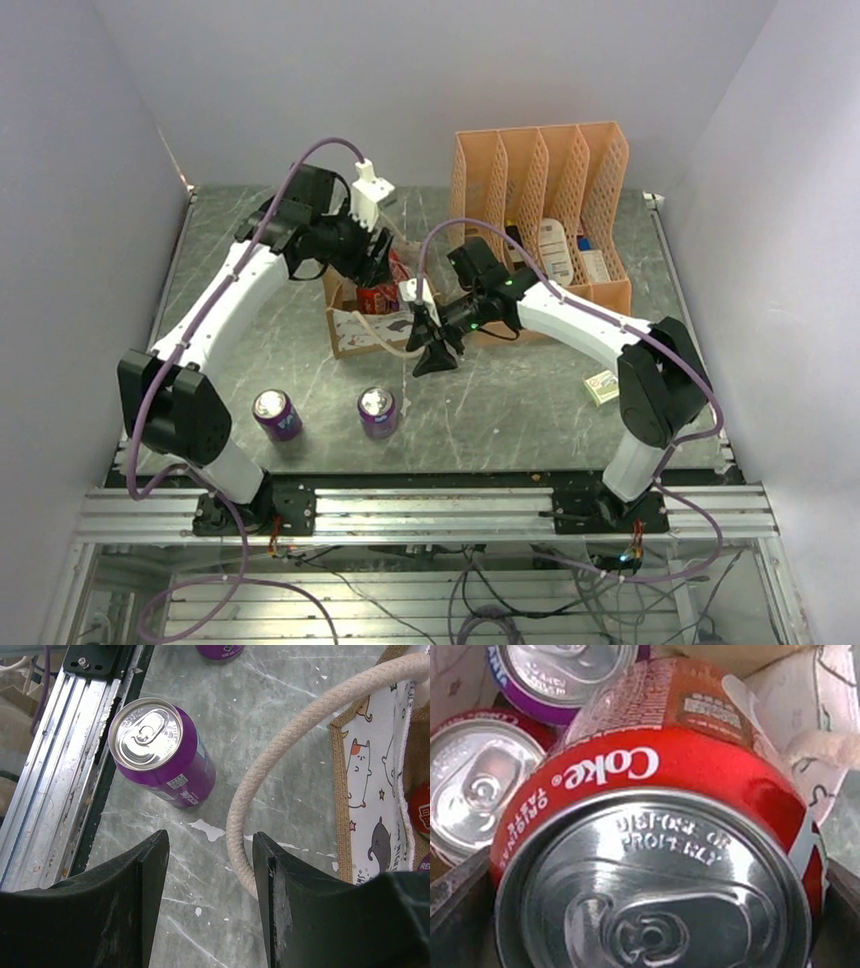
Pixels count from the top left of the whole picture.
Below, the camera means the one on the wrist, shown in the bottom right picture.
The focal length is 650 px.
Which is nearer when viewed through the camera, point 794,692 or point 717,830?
point 717,830

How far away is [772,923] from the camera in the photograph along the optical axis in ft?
0.384

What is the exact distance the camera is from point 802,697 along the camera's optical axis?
0.254m

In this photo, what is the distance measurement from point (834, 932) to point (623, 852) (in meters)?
0.043

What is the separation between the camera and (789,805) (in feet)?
0.399

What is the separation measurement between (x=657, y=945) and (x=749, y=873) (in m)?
0.021

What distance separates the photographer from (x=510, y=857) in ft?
0.398

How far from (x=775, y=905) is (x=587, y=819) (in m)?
0.037

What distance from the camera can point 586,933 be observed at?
119 millimetres

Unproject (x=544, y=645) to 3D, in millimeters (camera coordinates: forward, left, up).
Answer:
(244, 38, 60)

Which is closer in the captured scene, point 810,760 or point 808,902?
point 808,902

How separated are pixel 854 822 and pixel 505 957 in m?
0.293

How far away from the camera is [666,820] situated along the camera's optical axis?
0.112 m

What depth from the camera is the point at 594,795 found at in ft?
0.370

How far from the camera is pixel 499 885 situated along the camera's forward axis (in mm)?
119

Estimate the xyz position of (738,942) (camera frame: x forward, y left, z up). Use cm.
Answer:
(11.7, -1.7, -2.4)

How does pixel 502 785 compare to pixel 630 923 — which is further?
pixel 502 785

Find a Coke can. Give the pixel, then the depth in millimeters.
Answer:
(623, 774), 114 millimeters
